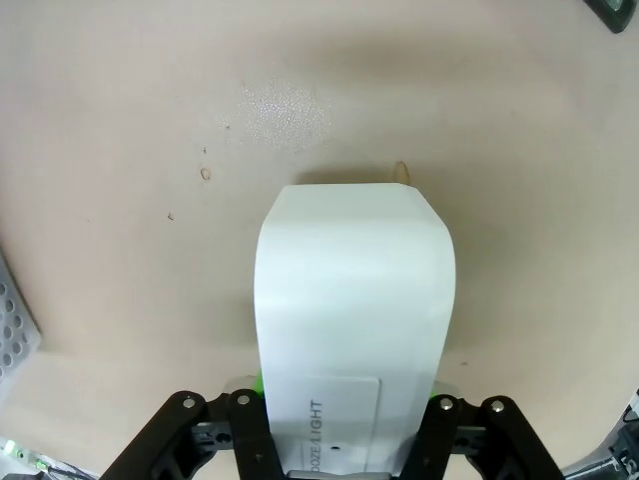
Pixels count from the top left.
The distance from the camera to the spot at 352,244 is 83 millimeters.
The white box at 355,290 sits 81 millimeters from the camera.
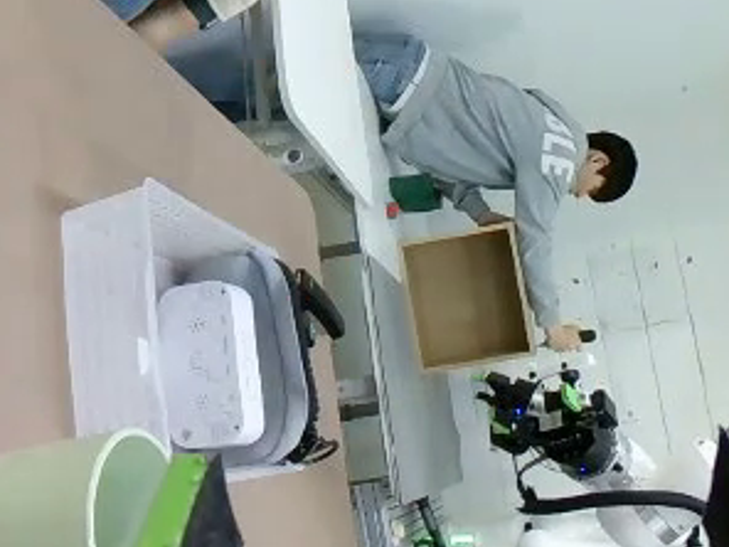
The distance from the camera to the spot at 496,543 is 2300 millimeters.
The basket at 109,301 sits 583 millimeters from the camera.
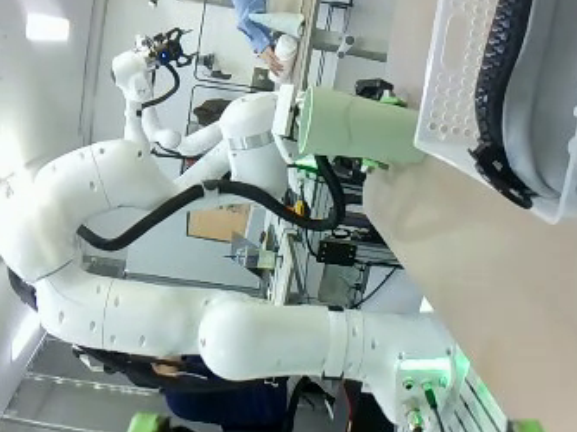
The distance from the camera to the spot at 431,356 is 904 millimeters.
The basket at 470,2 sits 558 millimeters from the camera.
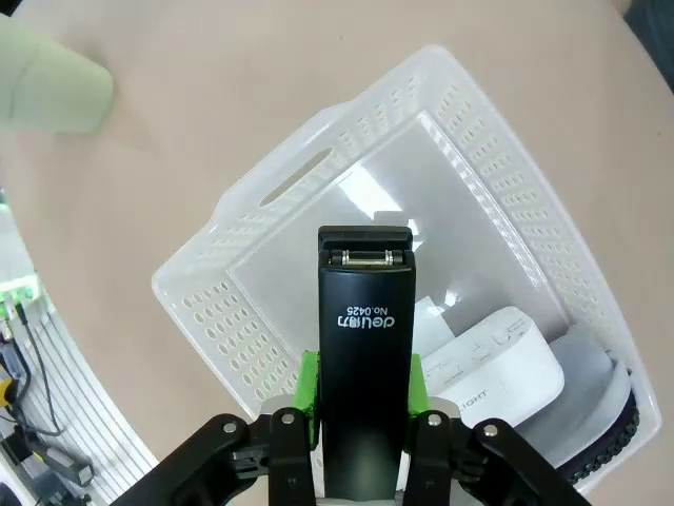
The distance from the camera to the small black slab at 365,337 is 108 millimeters.
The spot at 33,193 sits 311 millimeters from the camera.
